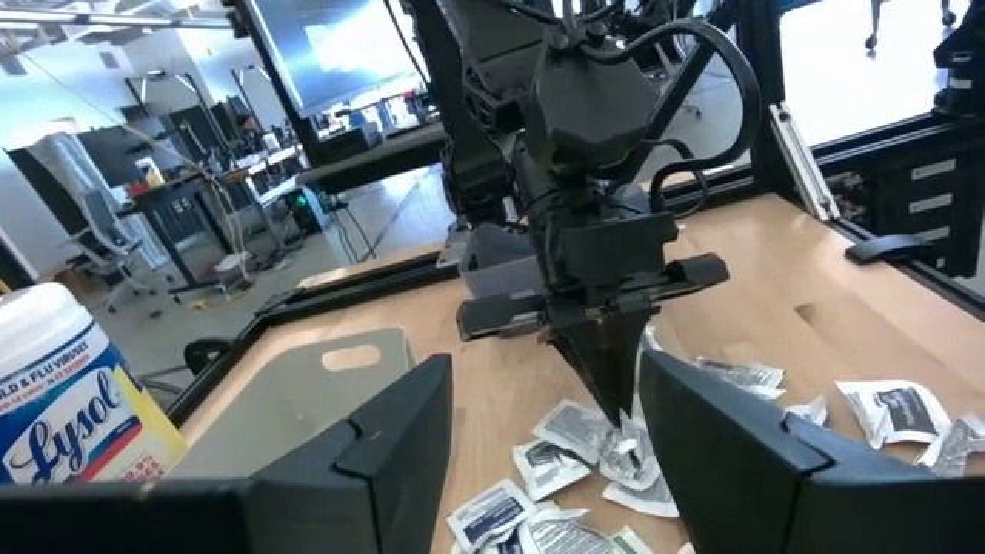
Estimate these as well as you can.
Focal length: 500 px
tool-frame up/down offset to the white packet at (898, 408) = 10.9cm down
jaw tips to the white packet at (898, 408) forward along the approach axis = 14.5cm
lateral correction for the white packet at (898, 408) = right
